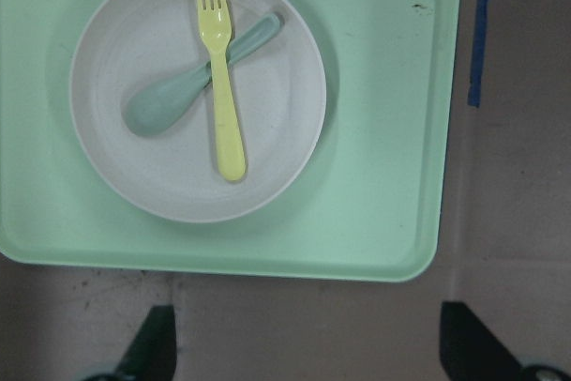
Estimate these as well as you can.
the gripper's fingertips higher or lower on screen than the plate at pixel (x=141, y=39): lower
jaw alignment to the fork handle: left by 4.9 cm, then up by 5.6 cm
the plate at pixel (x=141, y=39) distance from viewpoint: 35.2 cm
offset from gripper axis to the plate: left by 12.0 cm, then up by 13.6 cm
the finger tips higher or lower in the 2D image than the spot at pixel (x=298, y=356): higher
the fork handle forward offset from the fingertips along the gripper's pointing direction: 20.0 cm
